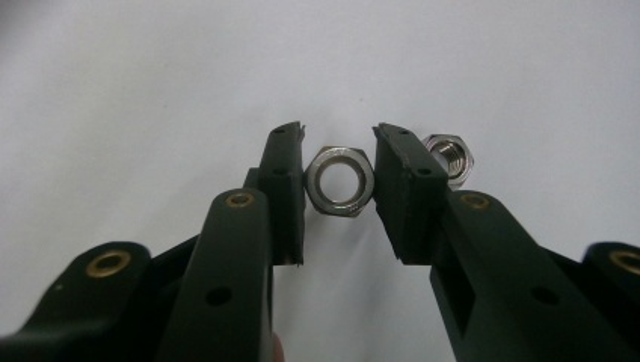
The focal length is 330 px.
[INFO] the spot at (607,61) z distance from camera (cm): 15.5
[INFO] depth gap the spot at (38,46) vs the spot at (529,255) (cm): 7.0
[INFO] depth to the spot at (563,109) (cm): 14.9
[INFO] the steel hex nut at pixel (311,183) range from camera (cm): 9.4
